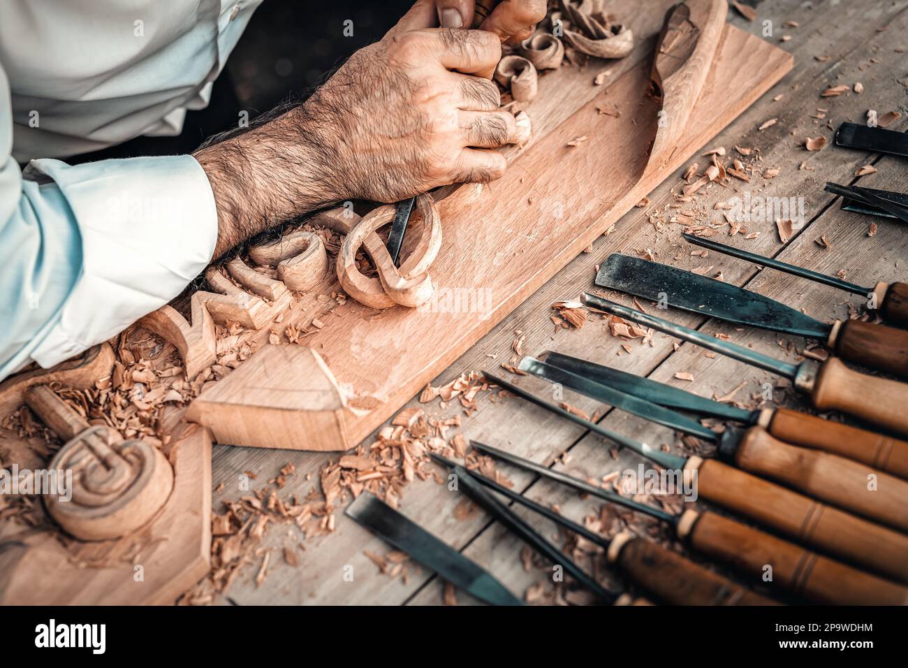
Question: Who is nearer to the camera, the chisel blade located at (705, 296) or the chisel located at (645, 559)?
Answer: the chisel

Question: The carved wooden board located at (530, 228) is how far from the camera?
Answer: roughly 66.7 centimeters

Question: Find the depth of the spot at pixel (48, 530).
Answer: roughly 54.3 centimeters

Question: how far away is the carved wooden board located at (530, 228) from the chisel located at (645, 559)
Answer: roughly 25.7 centimeters

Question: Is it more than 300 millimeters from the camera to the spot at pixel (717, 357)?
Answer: yes

